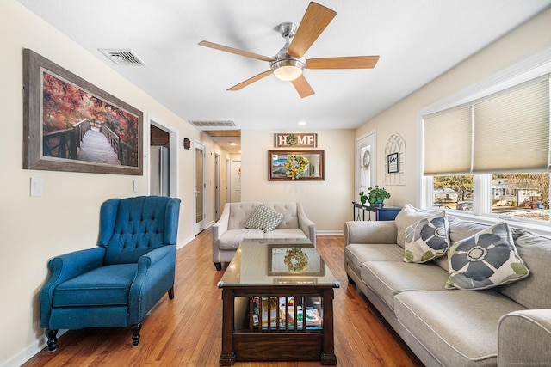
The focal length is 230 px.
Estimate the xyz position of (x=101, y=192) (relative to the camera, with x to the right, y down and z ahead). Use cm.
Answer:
(-168, 8, 226)

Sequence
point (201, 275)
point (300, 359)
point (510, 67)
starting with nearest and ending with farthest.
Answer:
point (300, 359) → point (510, 67) → point (201, 275)

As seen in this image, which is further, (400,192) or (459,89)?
(400,192)

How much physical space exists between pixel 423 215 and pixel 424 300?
48.3 inches

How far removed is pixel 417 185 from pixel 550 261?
5.90 ft

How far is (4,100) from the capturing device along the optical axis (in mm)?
1460

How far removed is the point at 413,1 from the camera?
1.53 meters

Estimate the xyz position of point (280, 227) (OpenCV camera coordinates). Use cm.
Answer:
(7, 66, 352)

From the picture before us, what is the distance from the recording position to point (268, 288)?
59.2 inches

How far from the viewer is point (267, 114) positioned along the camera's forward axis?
13.4ft

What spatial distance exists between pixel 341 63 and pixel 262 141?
11.1ft

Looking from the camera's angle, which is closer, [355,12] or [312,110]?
[355,12]

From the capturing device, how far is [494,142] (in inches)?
79.7

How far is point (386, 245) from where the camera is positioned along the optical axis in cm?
257

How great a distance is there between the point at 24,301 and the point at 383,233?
10.2 feet

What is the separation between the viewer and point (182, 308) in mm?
2164

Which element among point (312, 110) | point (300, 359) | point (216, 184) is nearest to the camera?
point (300, 359)

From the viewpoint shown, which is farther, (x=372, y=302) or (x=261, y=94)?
(x=261, y=94)

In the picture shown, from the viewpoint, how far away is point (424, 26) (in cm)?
176

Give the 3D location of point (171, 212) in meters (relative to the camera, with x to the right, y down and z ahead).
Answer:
(-1.00, 0.28, 2.25)

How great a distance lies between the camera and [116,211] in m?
2.33

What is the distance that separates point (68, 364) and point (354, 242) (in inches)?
101

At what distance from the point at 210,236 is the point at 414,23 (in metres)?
4.73
